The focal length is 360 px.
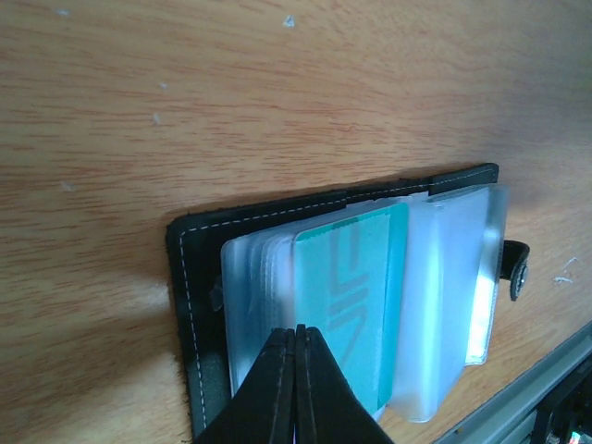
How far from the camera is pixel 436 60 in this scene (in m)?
0.133

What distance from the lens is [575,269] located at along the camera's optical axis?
298mm

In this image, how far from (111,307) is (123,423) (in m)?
0.033

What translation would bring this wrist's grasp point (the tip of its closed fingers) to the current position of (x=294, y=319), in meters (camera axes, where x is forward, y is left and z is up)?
(0.002, 0.000, 0.007)

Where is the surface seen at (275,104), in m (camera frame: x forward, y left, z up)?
(0.098, 0.005, 0.031)

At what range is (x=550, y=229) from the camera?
9.51 inches

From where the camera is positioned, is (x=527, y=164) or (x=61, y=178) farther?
(x=527, y=164)

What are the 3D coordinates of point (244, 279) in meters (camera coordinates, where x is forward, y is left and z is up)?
(0.092, 0.012, -0.015)

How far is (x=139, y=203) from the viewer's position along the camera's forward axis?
0.083 metres

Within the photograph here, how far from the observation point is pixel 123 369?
0.090 m

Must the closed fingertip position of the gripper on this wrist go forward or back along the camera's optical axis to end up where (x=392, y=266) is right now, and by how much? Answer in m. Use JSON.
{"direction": "forward", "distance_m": 0.033}

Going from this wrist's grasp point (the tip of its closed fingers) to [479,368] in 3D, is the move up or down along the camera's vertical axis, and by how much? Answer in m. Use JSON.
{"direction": "down", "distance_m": 0.060}

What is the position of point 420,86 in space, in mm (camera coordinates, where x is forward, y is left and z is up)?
(131, -46, 48)

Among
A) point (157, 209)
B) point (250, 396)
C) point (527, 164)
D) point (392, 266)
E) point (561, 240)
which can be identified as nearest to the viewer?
point (250, 396)

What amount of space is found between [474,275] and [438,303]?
0.034m

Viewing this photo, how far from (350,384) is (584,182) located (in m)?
0.248

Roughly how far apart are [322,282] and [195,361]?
0.040 m

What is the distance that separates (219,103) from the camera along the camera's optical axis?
0.089 metres

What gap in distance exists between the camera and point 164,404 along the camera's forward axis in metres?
0.099

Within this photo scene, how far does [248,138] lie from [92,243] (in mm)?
45

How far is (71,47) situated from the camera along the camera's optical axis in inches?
2.72

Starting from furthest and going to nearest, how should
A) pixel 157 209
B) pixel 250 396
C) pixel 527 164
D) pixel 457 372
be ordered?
pixel 527 164, pixel 457 372, pixel 157 209, pixel 250 396

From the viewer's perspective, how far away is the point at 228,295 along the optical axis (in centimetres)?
9.2

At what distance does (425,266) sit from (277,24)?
0.312ft

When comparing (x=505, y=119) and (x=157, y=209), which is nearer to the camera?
(x=157, y=209)

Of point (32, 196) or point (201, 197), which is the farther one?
point (201, 197)

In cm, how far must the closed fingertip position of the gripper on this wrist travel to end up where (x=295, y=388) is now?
2.4
